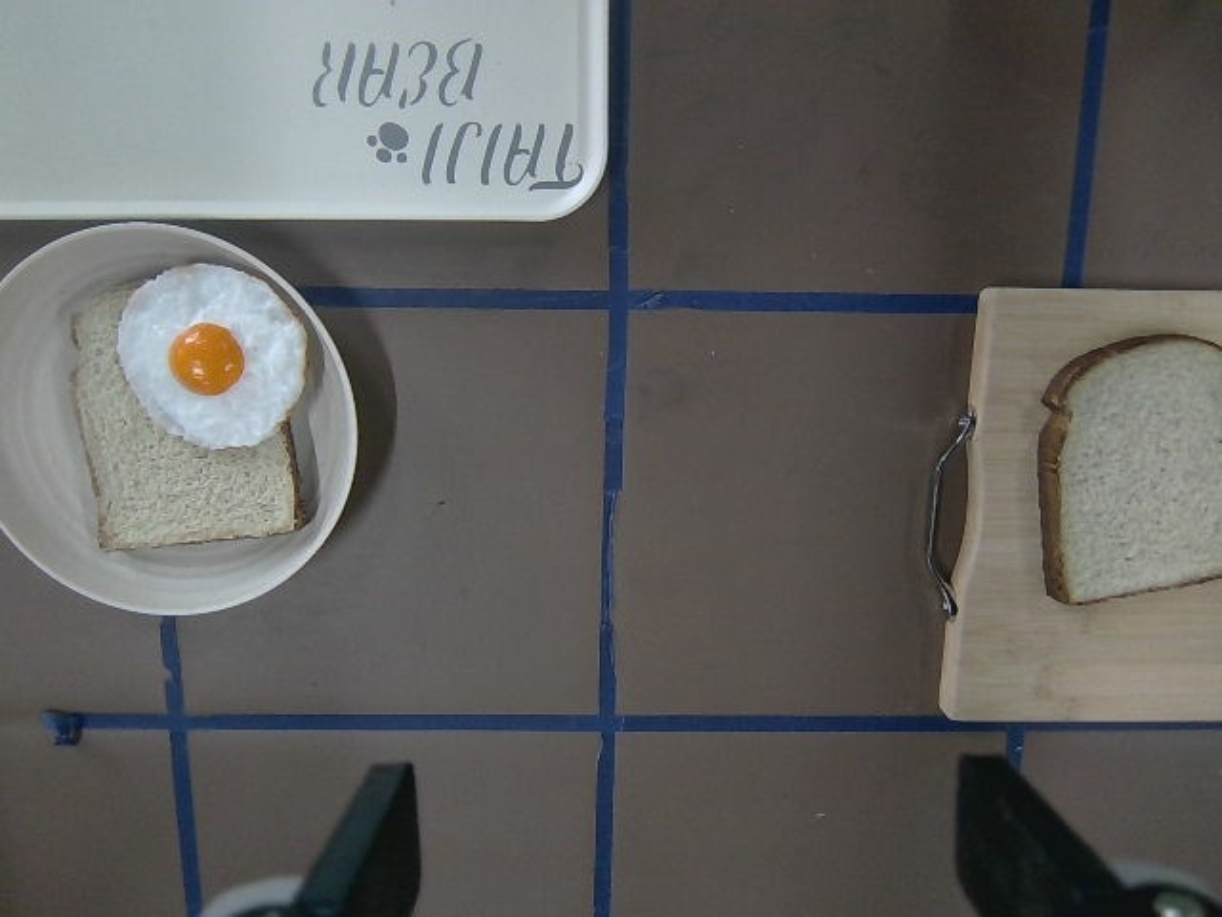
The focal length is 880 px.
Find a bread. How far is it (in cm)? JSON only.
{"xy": [1131, 438], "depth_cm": 45.2}
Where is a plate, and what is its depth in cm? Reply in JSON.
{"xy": [48, 507], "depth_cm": 46.3}
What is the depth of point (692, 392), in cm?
47.0
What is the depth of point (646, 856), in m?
0.524
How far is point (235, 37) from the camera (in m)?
0.429
